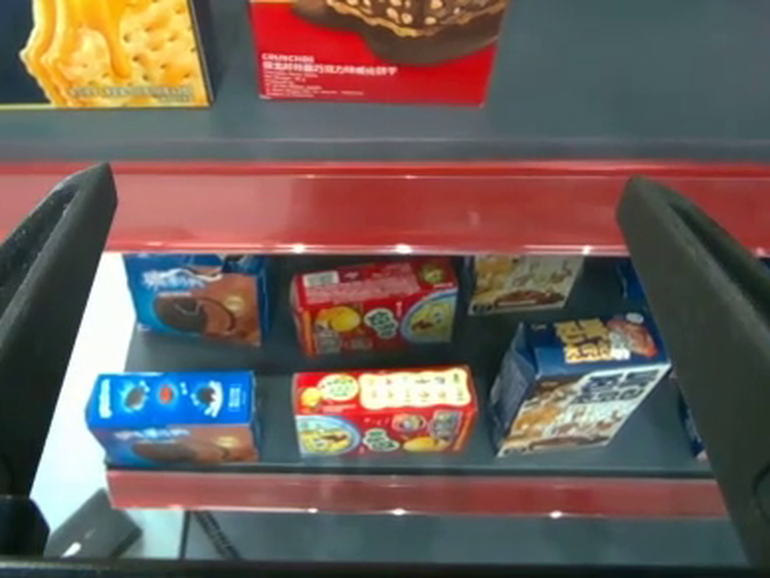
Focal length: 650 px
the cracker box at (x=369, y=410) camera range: 474 millimeters
